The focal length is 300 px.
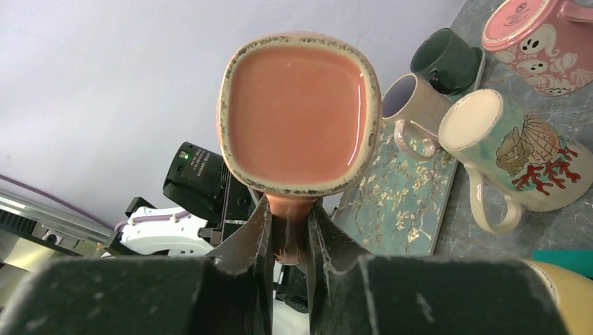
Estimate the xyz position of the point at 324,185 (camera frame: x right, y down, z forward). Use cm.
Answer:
(0.9, 0.6, 9.5)

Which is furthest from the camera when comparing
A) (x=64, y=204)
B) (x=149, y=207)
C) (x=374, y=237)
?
(x=64, y=204)

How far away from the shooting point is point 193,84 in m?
0.70

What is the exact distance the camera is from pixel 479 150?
11.67 inches

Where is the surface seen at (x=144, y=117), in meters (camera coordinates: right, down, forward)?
(-0.353, -0.120, 0.705)

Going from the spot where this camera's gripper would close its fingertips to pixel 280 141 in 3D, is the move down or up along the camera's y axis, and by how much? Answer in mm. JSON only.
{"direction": "up", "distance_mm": 25}

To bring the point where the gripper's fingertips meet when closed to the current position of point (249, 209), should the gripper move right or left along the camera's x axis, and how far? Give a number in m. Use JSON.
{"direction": "left", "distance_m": 0.036}

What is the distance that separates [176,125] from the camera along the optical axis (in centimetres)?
72.3

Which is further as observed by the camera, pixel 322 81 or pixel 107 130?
pixel 107 130

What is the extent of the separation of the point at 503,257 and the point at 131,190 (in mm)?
771

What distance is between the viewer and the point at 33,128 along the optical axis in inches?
26.48

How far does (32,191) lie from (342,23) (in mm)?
840

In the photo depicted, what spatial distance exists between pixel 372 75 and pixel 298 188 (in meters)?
0.04

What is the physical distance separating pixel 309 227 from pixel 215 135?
681 mm

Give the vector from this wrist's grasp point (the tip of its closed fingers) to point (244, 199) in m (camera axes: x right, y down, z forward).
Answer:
(-0.040, 0.009, 0.099)

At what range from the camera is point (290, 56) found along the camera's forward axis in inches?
3.56

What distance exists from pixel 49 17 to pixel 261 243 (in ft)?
2.61

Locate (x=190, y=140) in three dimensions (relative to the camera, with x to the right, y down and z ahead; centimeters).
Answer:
(-25.5, -6.8, 73.8)

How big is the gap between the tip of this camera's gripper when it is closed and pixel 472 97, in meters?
0.28

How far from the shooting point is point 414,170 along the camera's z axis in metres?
0.56

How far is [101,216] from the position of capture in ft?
2.49

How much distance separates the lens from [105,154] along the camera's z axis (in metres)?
0.72

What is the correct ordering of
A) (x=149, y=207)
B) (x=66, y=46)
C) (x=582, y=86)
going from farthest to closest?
(x=66, y=46) > (x=149, y=207) > (x=582, y=86)

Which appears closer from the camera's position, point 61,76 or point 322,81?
point 322,81

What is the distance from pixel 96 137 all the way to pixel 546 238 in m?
0.84

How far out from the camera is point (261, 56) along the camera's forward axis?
0.297 feet

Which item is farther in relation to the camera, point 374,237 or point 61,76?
point 61,76
